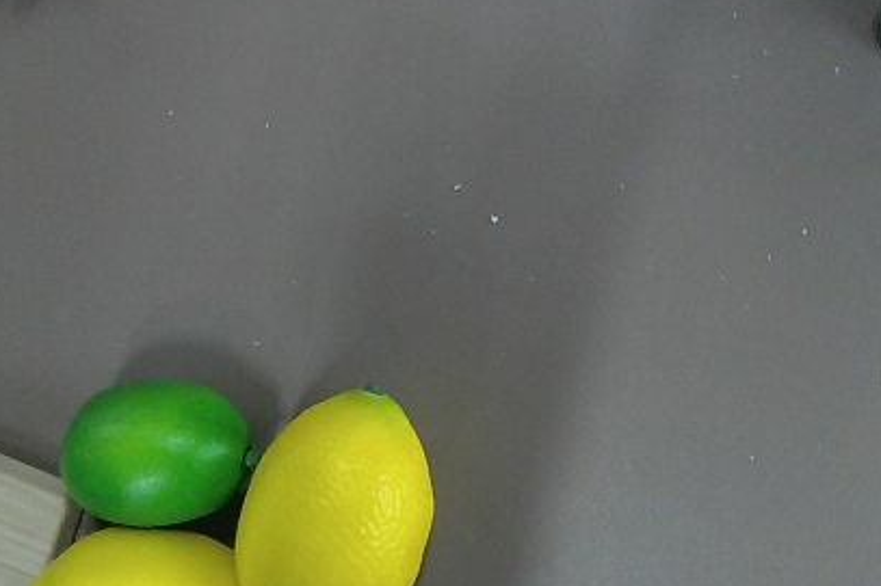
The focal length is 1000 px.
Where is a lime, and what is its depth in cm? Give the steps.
Position in the image: (156, 450)
Endpoints: (63, 454), (250, 454)
Size in pixels = 250 - 63 = 187 px
Real size ≈ 6.5 cm
Distance = focal length × real size / size in pixels = 1000 × 6.5 / 187 = 34.8 cm
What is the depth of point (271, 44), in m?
0.410
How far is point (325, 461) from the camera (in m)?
0.344
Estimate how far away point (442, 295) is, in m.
0.395
